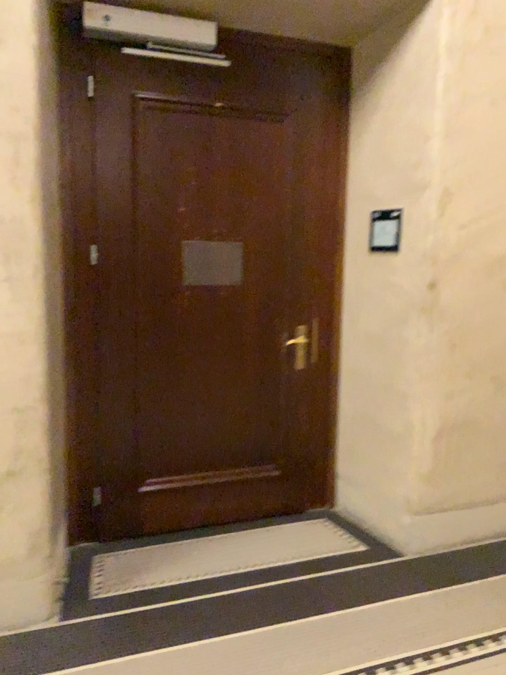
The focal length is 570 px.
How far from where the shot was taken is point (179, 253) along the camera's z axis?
280 cm

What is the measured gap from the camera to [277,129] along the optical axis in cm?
288

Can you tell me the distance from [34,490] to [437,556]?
193cm

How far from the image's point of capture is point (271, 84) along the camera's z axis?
284cm

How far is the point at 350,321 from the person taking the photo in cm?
310

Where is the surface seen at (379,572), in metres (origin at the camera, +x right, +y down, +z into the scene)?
(0.59, 1.11, 2.66)

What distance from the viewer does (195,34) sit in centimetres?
259

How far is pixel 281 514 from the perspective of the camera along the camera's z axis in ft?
10.5

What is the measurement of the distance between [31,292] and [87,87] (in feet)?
3.51

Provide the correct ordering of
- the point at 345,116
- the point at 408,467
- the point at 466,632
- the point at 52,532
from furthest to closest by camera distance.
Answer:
the point at 345,116 → the point at 408,467 → the point at 52,532 → the point at 466,632

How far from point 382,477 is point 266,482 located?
0.65 meters

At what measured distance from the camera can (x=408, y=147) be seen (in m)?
2.66

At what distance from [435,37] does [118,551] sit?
283 centimetres

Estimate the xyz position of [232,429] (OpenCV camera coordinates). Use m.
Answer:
(-0.12, 0.51, 3.04)

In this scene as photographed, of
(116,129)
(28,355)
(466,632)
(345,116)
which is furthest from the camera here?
(345,116)

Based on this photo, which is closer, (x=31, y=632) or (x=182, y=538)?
(x=31, y=632)

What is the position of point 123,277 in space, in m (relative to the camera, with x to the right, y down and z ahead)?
(-0.63, -0.28, 2.73)

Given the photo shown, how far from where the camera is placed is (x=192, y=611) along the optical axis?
2.33 meters

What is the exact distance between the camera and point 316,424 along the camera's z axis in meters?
3.24

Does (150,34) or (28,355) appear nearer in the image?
(28,355)

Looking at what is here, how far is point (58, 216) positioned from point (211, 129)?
2.77 ft

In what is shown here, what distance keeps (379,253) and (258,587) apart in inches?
66.6
